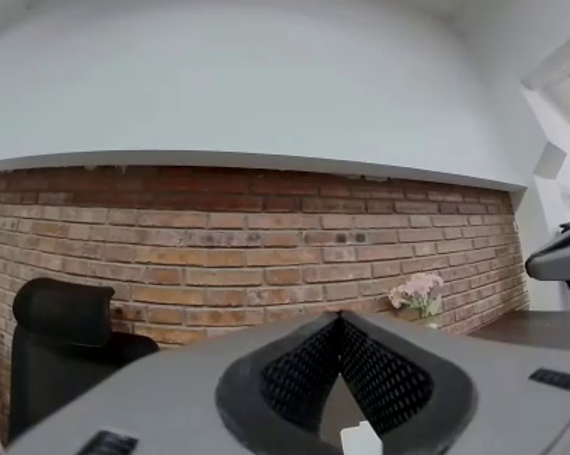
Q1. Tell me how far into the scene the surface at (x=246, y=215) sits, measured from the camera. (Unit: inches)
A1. 28.0 inches.

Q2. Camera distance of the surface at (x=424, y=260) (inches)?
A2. 28.3 inches.

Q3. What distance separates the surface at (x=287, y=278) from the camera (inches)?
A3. 26.7 inches.

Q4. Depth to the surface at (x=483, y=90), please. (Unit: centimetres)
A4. 83.1 centimetres.

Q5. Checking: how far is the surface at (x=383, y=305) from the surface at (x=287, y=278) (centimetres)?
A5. 35.2 centimetres.

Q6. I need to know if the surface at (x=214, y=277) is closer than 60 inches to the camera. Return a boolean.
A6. True

